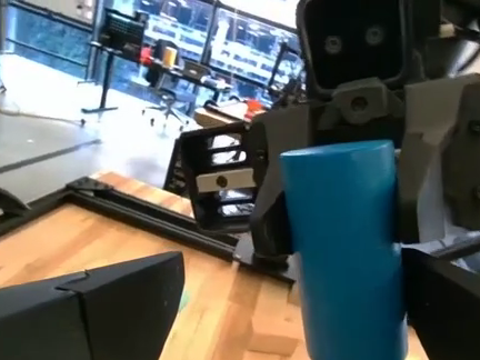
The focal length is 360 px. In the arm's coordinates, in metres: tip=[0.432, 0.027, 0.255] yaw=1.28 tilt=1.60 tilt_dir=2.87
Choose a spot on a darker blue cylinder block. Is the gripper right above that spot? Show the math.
Darker blue cylinder block: pixel (342, 256)
Where the gripper would land: (289, 266)
Offset right in the picture ~ 0.007 m
Offset up in the picture ~ -0.018 m (measured parallel to the ground, though from here the point appears above the landing spot)
Picture right, in the arm's axes = (cos(yaw), sin(yaw)) = (cos(1.28), sin(1.28)) = (0.287, 0.958)
Picture up, in the arm's axes = (-sin(yaw), cos(yaw)) = (-0.958, 0.287)
Move = offset right * picture right + offset up * picture up = 0.007 * (0.287, 0.958) + (-0.018) * (-0.958, 0.287) = (0.019, 0.002) m
New position = tip + move = (0.432, 0.027) + (0.019, 0.002) = (0.451, 0.029) m
Length of the move = sqrt(0.019**2 + 0.002**2) = 0.019 m
Lined up (within 0.02 m)? 0.019 < 0.02, so yes
